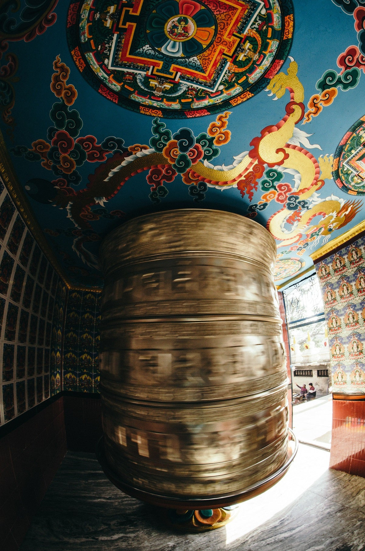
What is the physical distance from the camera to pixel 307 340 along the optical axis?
11094mm

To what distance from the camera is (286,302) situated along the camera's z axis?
17.1 ft

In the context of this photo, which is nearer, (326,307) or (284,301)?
(326,307)

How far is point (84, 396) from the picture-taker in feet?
12.1

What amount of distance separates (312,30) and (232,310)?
1417 millimetres

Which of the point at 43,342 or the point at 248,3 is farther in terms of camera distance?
the point at 43,342

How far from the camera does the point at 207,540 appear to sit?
6.81 feet

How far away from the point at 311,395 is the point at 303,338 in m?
2.33

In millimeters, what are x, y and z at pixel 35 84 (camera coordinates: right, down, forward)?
(-725, -941, 1228)

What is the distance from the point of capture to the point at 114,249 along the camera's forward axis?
187 cm

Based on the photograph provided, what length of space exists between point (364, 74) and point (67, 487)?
4.25m

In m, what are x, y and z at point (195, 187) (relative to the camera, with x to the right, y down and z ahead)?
(0.09, -0.64, 1.80)

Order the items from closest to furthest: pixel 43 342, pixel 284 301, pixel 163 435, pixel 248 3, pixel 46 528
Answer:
pixel 248 3 < pixel 163 435 < pixel 46 528 < pixel 43 342 < pixel 284 301

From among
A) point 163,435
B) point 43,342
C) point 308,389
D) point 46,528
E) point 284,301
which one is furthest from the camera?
point 308,389

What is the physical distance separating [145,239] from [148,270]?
227 mm

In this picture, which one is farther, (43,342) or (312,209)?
(43,342)

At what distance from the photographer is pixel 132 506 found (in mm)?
2490

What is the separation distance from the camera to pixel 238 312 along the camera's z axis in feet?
5.25

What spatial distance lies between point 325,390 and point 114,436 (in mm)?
11350

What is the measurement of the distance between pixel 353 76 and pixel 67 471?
4.48 m

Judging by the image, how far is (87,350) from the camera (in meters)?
3.88

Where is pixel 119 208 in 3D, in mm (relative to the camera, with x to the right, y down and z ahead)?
(-500, -530, 1973)

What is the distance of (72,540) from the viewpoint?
205 centimetres
